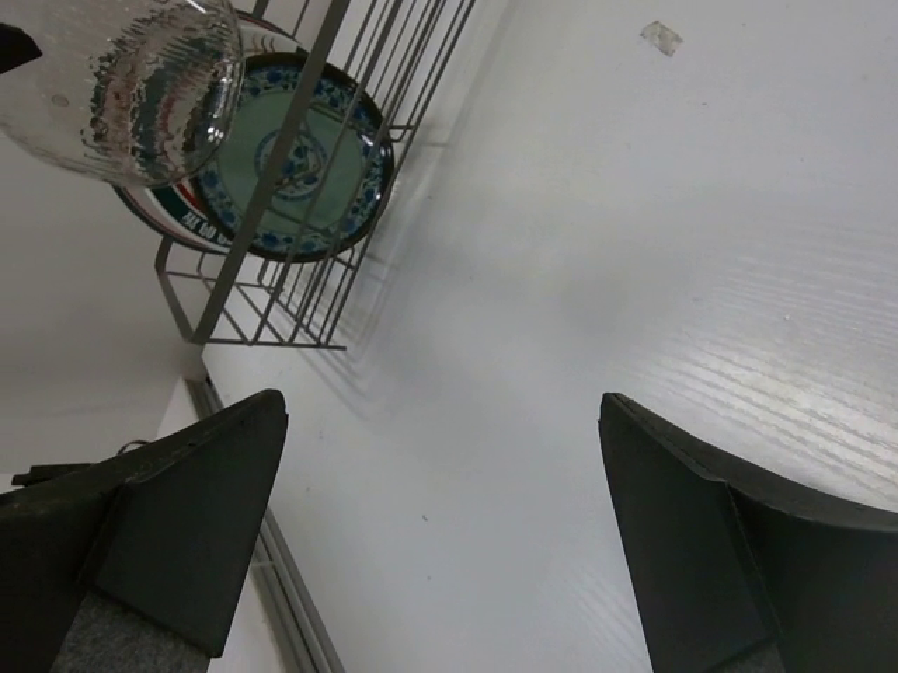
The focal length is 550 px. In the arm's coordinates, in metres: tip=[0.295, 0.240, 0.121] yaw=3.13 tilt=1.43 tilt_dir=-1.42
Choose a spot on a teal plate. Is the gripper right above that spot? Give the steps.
Teal plate: pixel (341, 218)
Going straight down, the gripper lands at: (651, 468)
Error right in the picture ~ -0.196 m
Error up in the picture ~ 0.216 m
Picture right, in the arm's axes = (cos(yaw), sin(yaw)) = (cos(3.13), sin(3.13)) = (-1.000, 0.012)
Picture up, in the arm's axes = (-sin(yaw), cos(yaw)) = (-0.012, -1.000)
Move = error right * picture right + error up * picture up = -0.196 * (-1.000, 0.012) + 0.216 * (-0.012, -1.000) = (0.193, -0.218) m
New position = tip + move = (0.295, 0.240) + (0.193, -0.218) = (0.488, 0.022) m
Length of the move = sqrt(0.193**2 + (-0.218)**2) = 0.291 m
Lined up (within 0.02 m)? 0.291 >= 0.02, so no
